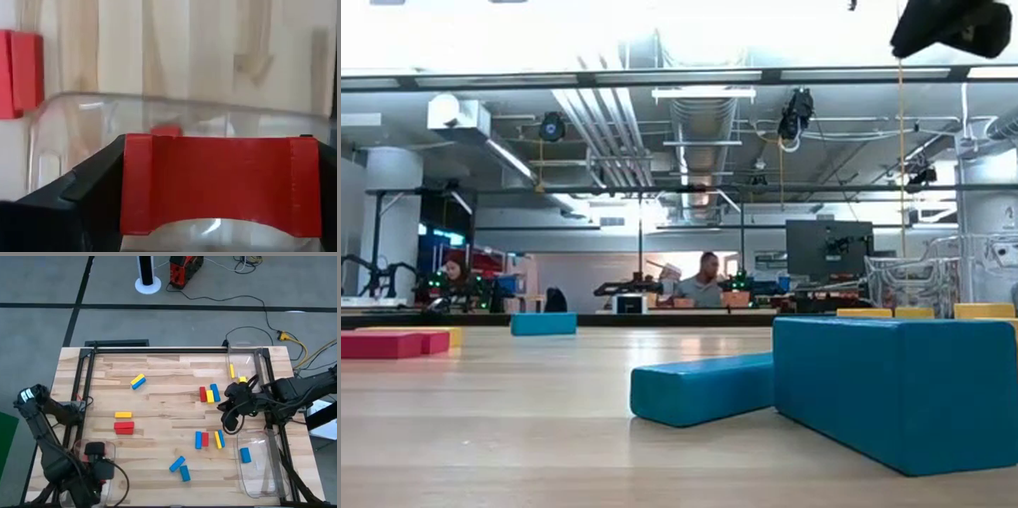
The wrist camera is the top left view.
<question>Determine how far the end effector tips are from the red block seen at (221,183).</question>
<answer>~2.2 centimetres</answer>
